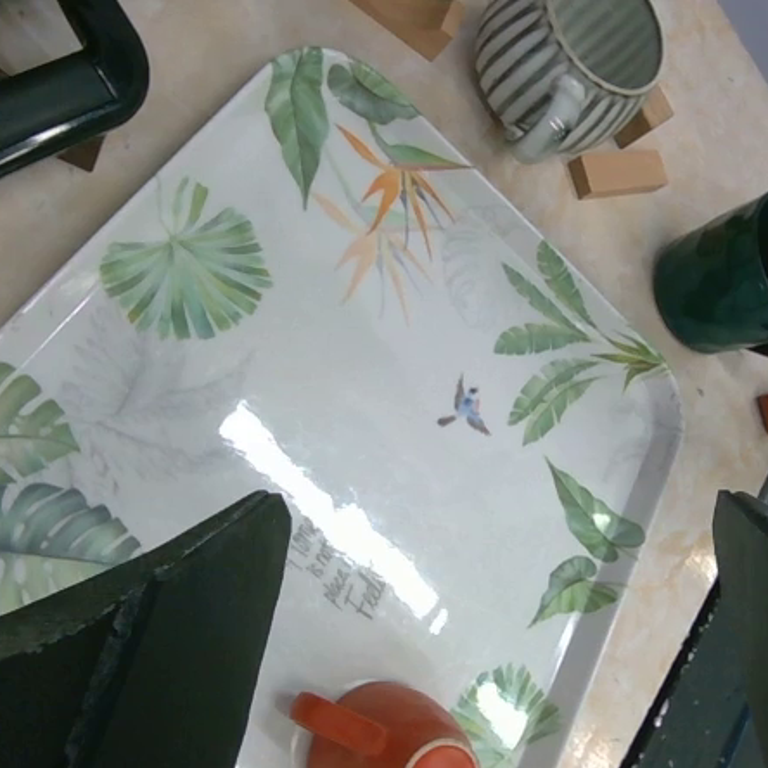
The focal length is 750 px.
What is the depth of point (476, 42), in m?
0.443
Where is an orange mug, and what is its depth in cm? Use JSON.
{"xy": [391, 760], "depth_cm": 28.0}
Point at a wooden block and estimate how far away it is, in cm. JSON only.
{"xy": [621, 172], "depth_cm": 48.1}
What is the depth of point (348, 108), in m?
0.381
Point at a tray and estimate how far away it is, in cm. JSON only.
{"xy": [320, 336], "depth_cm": 34.8}
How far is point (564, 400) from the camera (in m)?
0.428
